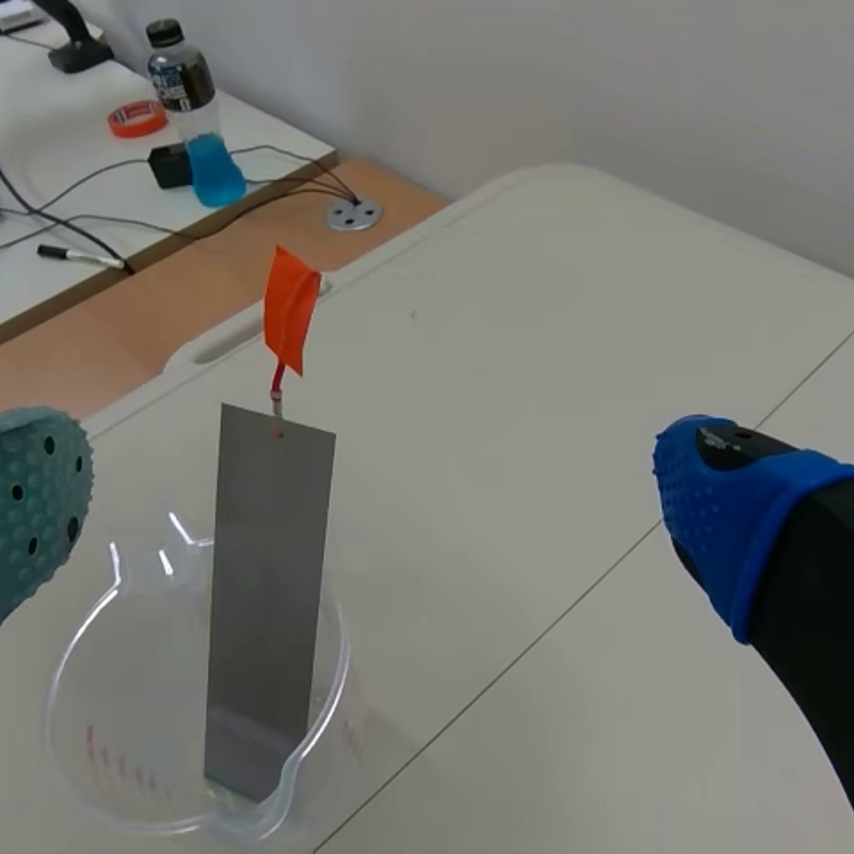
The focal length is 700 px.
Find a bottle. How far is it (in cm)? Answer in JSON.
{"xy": [180, 72], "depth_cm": 80.7}
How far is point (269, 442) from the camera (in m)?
0.220
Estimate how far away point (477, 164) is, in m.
0.824
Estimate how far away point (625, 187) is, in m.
0.506
